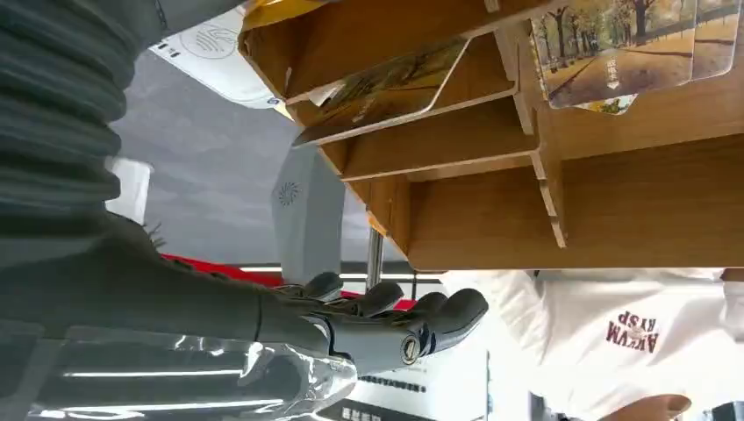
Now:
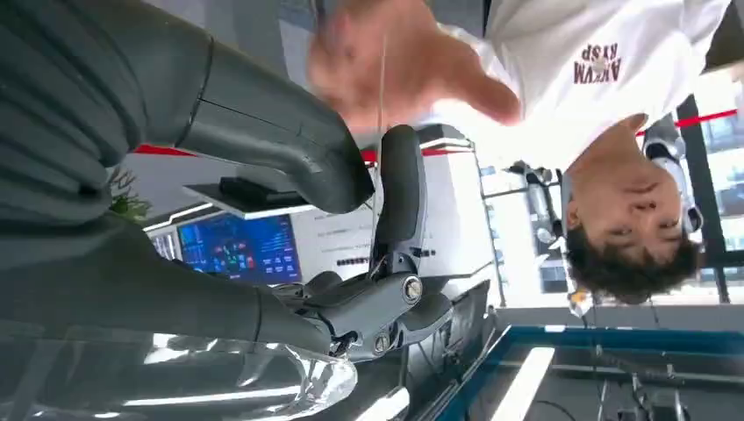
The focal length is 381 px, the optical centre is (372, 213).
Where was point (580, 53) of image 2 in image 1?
[616, 316]
